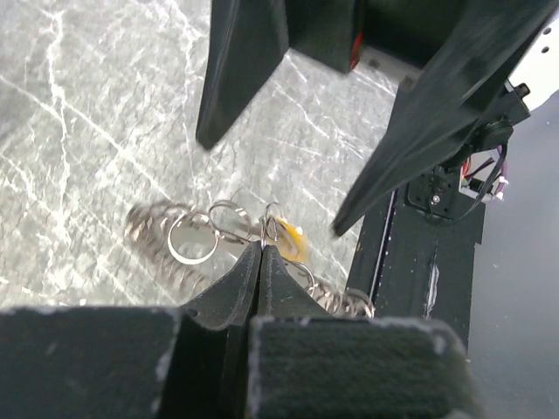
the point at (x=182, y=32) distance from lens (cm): 51.8
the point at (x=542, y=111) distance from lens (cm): 57.5
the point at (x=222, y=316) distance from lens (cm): 7.4
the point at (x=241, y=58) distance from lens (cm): 15.7
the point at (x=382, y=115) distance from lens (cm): 51.5
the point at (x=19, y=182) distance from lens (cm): 38.2
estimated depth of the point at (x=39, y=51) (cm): 45.9
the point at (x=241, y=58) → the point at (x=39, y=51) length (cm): 45.5
